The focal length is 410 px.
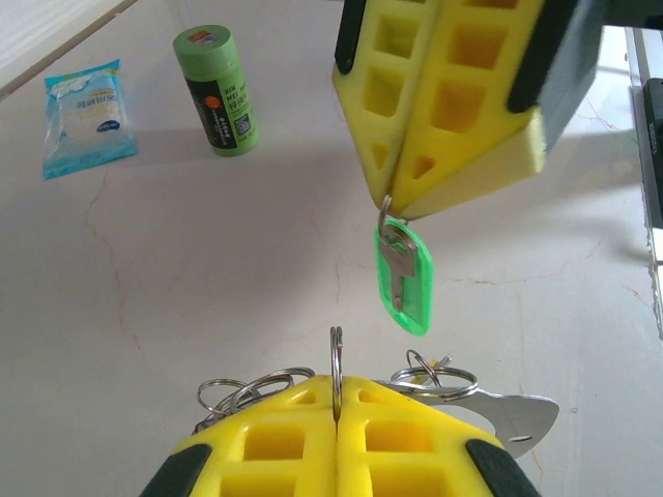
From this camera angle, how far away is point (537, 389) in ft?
0.840

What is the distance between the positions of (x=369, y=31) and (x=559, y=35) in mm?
41

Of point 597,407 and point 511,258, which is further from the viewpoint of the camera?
point 511,258

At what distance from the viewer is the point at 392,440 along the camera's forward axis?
0.239ft

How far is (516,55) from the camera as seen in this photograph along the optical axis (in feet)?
0.252

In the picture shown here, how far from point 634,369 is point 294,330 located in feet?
0.736

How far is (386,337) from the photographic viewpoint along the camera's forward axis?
28.3cm

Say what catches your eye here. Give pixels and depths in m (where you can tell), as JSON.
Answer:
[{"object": "green key", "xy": [403, 271], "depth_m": 0.113}, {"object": "flat silvery tag", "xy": [518, 417]}]

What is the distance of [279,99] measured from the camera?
46.0cm

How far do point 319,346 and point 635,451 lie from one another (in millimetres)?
196

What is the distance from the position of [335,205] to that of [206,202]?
0.118 meters

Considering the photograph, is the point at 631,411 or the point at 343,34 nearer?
the point at 343,34

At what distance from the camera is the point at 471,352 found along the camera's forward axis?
27.3 cm

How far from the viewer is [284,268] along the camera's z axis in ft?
1.057

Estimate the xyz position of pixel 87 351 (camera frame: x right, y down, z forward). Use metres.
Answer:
(-0.176, 0.074, 0.290)

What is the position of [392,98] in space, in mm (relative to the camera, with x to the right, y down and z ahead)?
(15, -37, 102)

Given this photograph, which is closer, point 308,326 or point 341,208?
point 308,326

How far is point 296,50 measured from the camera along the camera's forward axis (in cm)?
52.4
